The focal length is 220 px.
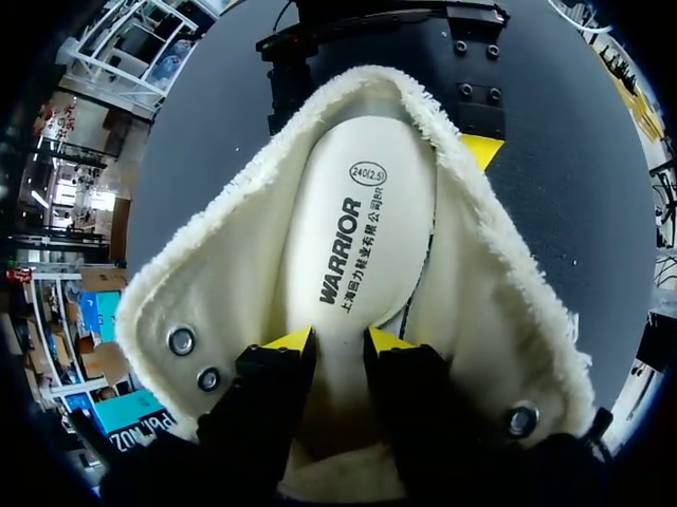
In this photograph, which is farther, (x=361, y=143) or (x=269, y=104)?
(x=269, y=104)

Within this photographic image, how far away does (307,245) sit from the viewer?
0.105 m

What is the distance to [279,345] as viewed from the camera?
0.086 metres

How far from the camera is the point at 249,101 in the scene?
156 millimetres

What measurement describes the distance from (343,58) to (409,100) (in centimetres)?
10.3

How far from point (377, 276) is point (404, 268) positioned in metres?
0.013

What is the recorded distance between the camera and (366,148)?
9.8 cm

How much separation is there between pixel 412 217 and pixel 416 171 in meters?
0.021

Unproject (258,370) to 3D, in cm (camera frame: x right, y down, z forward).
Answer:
(-2.8, 4.2, 6.6)

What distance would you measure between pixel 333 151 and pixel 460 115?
6.2 centimetres

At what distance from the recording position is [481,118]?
0.219 ft

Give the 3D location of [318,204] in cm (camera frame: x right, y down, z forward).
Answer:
(-1.0, -2.1, 10.4)

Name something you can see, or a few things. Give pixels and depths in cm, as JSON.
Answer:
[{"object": "insole", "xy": [365, 227], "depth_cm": 9.9}]

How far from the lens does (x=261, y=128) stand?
0.486ft

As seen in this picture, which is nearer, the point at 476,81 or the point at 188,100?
the point at 476,81

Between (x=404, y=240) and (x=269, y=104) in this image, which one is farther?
(x=269, y=104)

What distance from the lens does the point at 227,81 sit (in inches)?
6.80

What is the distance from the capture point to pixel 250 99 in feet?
0.512
